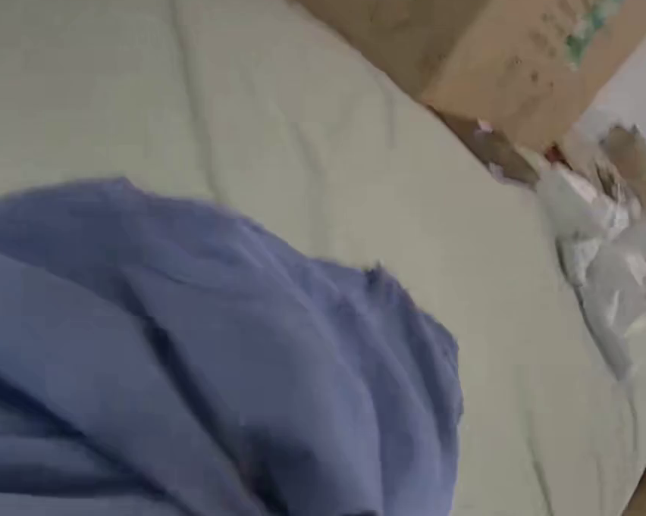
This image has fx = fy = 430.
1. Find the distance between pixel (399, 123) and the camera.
22.4 in
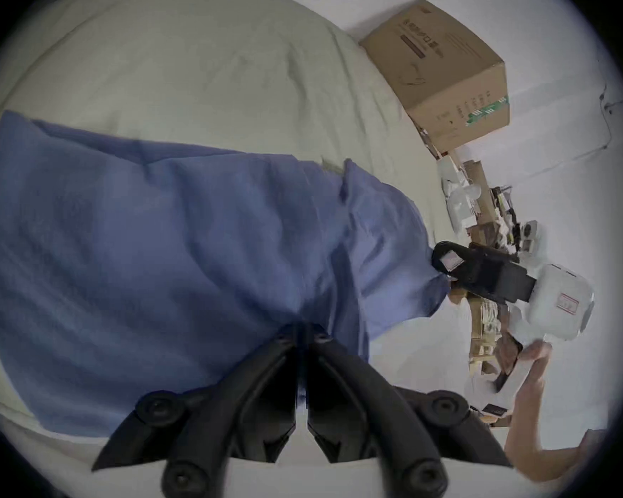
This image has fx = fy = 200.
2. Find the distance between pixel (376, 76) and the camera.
19.7 in
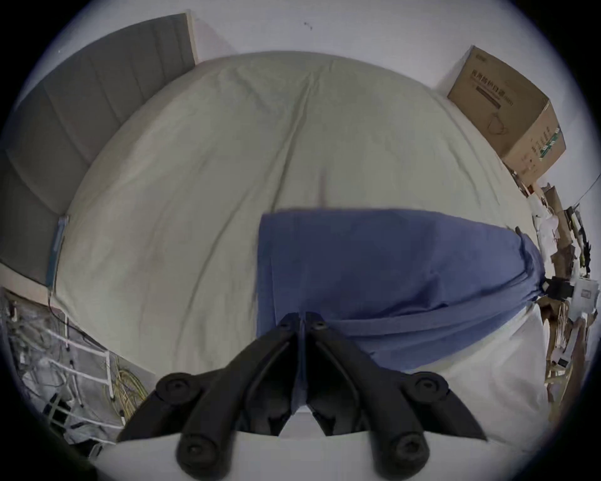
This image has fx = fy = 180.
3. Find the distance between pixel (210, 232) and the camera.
6.3 in
